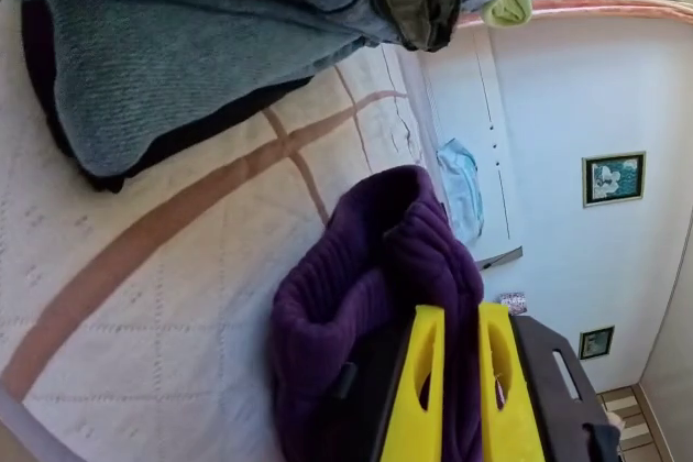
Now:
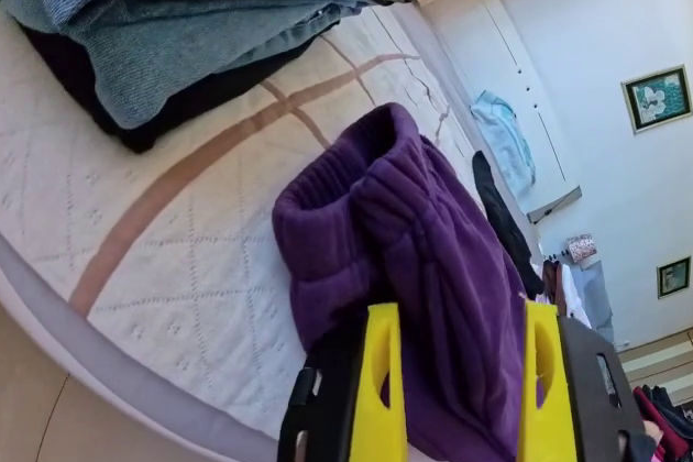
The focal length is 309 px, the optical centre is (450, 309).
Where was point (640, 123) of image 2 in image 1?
[591, 198]
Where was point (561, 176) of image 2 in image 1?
[507, 234]
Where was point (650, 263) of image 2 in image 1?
[575, 328]
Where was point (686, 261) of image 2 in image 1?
[610, 330]
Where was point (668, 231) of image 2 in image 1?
[597, 301]
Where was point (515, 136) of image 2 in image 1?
[472, 189]
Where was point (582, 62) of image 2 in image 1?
[552, 131]
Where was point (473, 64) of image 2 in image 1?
[450, 109]
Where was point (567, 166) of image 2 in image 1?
[514, 225]
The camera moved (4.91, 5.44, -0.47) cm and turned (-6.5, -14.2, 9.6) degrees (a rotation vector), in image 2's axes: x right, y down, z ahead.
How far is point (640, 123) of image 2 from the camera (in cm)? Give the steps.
Same point in image 1: (591, 198)
Lens distortion: too large to triangulate
Depth by eye ≈ 232.3 cm
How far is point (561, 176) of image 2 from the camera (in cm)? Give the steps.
Same point in image 1: (507, 234)
Lens distortion: too large to triangulate
Depth by eye ≈ 278.5 cm
